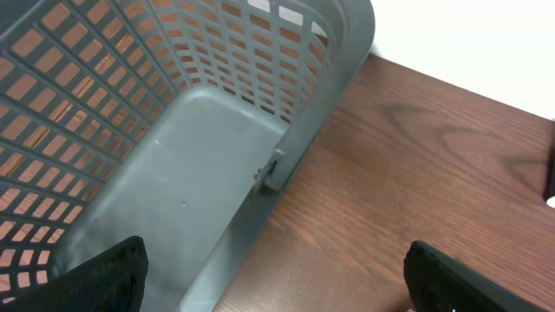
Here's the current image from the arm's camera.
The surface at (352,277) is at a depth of 15.4 in.
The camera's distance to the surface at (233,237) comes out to 6.0 in.
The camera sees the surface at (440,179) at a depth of 17.0 in.
